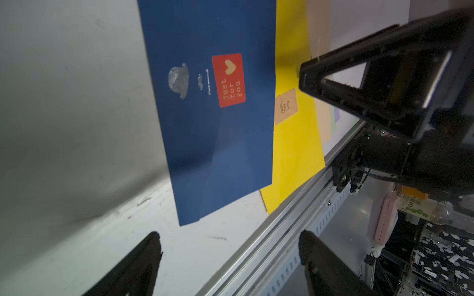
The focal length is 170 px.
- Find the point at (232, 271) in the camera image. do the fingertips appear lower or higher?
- higher
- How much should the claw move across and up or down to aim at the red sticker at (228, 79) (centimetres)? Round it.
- 1 cm to the left, 7 cm up
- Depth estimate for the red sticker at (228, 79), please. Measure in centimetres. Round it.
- 14 cm
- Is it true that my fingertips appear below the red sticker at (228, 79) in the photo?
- yes
